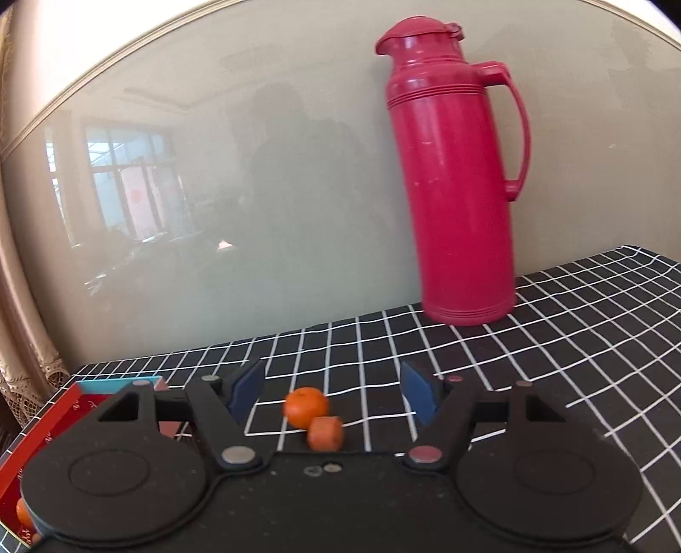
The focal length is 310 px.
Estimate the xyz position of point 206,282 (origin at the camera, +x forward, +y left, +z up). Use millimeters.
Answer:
(483, 205, 12)

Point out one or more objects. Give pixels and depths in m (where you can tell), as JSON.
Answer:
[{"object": "round mandarin", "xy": [305, 406], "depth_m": 0.253}, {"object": "small orange fruit", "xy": [325, 433], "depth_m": 0.224}, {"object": "tall red thermos flask", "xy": [455, 183], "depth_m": 0.318}, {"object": "box", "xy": [64, 409]}]

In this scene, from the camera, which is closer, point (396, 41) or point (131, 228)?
point (396, 41)

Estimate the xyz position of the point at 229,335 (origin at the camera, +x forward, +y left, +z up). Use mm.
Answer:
(512, 177, -78)

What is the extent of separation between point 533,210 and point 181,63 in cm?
60.9

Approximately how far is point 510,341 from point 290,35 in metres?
0.503

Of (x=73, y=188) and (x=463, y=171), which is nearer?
(x=463, y=171)

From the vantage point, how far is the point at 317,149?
41.4 centimetres

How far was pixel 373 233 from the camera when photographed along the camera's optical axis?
45.2cm

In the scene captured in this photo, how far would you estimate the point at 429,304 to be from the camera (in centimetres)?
40.1

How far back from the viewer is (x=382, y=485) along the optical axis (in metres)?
0.049

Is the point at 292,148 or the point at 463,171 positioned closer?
the point at 463,171

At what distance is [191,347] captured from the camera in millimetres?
522

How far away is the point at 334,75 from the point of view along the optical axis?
37.4 cm

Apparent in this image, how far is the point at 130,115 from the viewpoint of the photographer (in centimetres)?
38.6

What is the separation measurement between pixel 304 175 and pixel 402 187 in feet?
0.460

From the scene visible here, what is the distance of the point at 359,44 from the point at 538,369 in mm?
470

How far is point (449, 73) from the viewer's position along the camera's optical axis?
26.9cm
